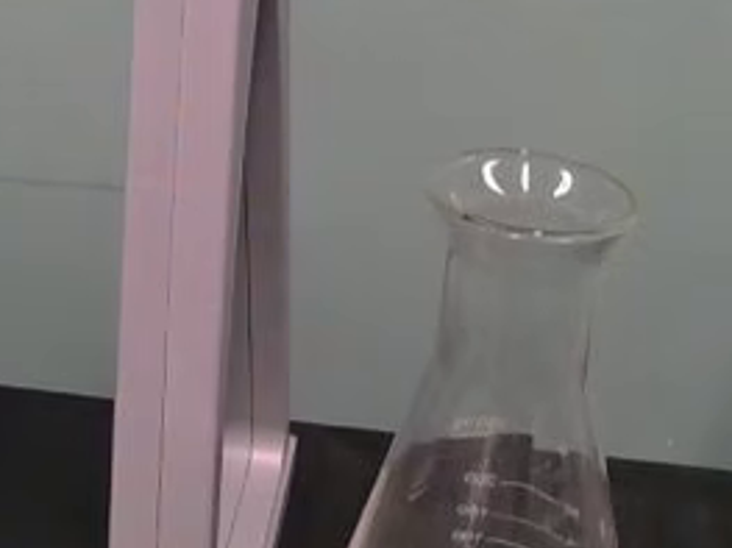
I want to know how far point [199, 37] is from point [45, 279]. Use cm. ~53.1cm
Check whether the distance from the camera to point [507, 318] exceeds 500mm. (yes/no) No
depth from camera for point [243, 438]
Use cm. Roughly 36.6cm.
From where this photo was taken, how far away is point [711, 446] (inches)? It's 27.2in away.
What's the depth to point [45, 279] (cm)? I'd say 69.9cm.
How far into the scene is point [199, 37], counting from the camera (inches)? I'd estimate 7.9in.
